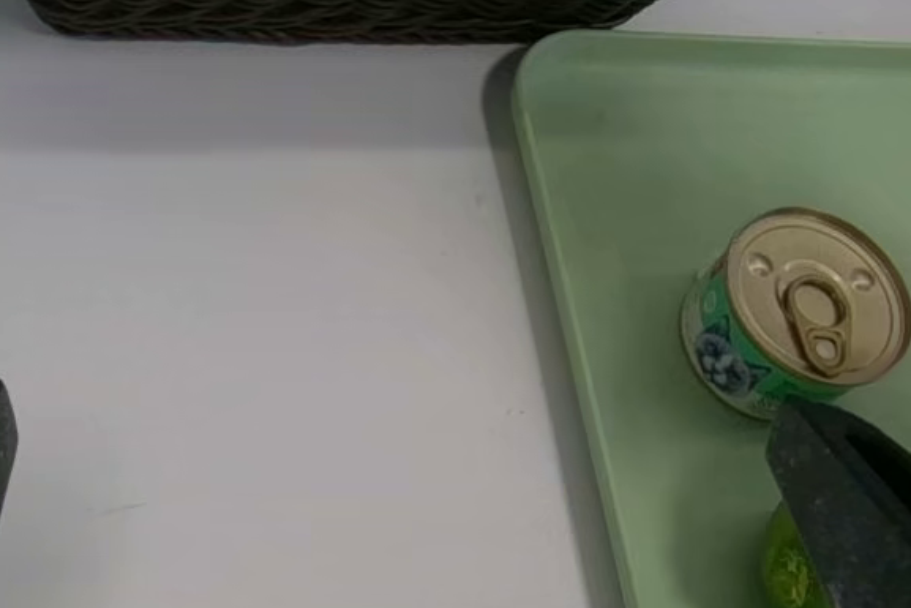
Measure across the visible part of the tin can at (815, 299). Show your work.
Physical size ≈ 7.4 cm
Endpoints: (690, 362), (890, 262)
Size in the image = √((890 − 690)² + (362 − 262)²) = 224 px
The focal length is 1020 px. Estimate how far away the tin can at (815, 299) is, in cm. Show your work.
Distance = focal length × physical size / size in the image = 1020 × 7.4 / 224 = 33.7 cm
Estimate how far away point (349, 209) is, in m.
0.352
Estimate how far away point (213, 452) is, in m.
0.310
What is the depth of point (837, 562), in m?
0.110
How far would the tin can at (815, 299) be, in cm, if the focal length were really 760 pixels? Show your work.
Distance = focal length × physical size / size in the image = 760 × 7.4 / 224 = 25.1 cm
